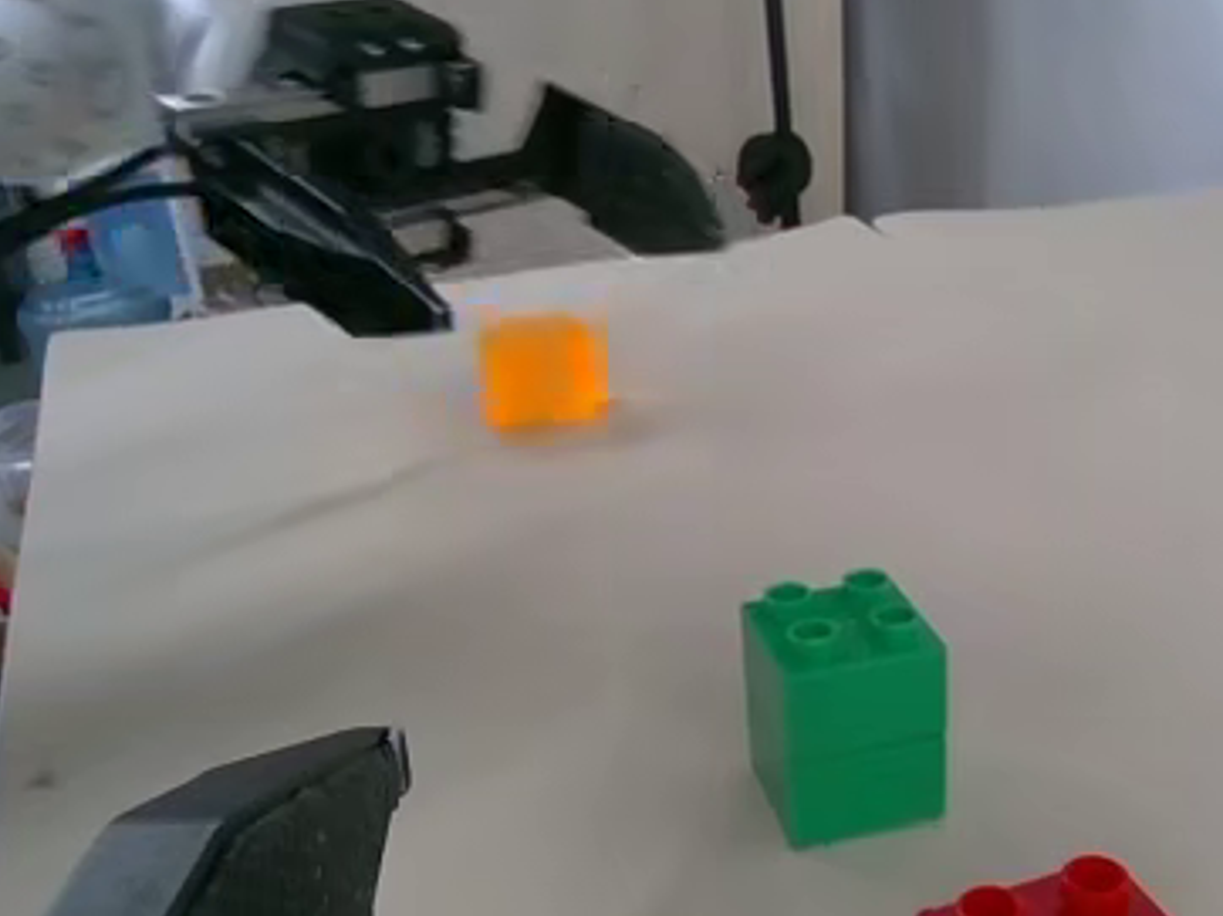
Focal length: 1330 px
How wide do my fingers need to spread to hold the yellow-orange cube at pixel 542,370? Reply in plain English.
I'd put it at 43 mm.
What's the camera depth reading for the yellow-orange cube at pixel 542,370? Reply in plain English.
It's about 449 mm away.
